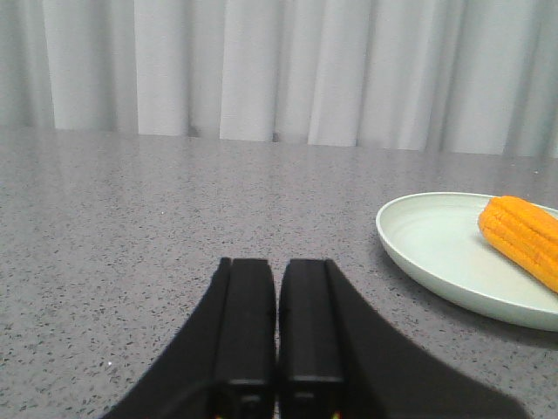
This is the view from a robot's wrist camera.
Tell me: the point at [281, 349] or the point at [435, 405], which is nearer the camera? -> point at [435, 405]
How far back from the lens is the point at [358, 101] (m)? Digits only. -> 0.690
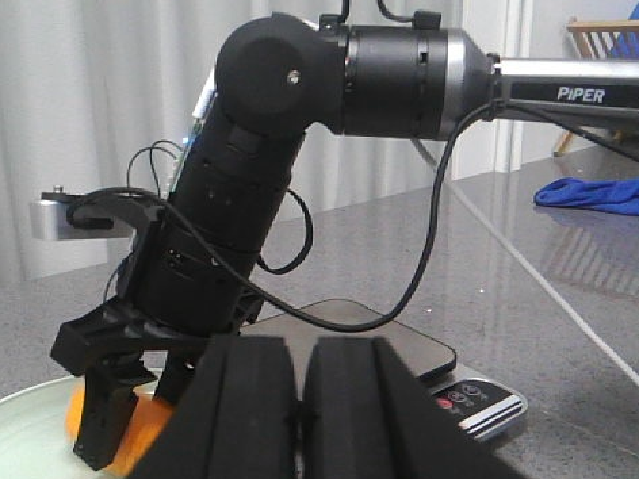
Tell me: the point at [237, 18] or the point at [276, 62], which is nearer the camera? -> point at [276, 62]
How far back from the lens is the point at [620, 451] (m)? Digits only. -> 0.430
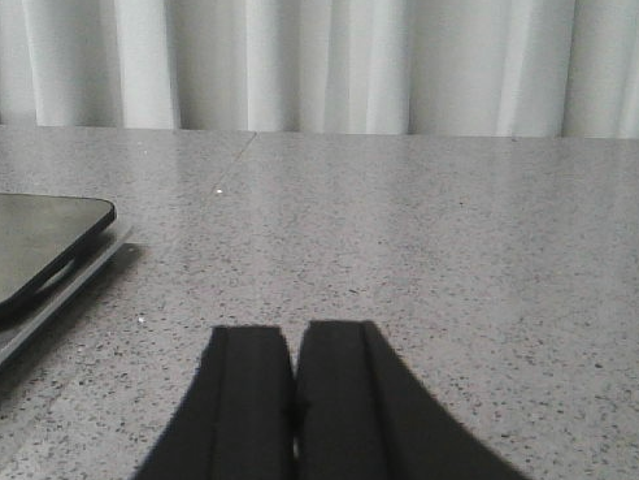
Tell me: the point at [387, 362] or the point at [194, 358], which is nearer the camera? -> point at [387, 362]
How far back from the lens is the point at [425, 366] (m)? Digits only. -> 0.310
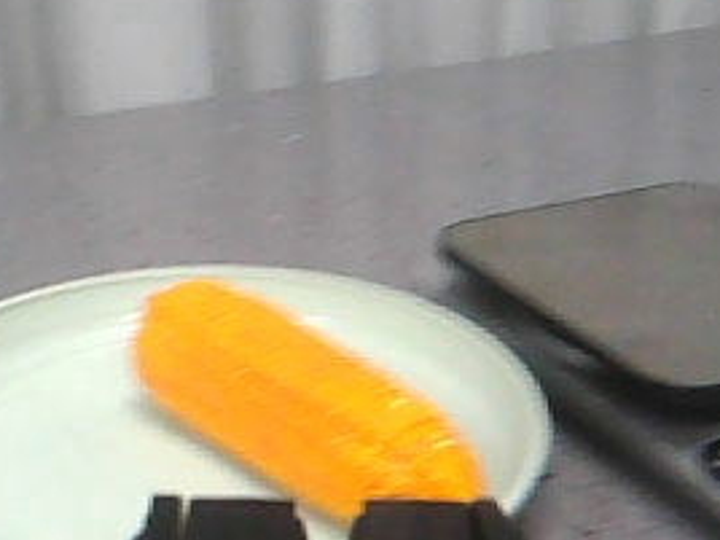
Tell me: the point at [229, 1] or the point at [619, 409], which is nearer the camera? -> point at [619, 409]
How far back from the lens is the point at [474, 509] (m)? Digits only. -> 0.113
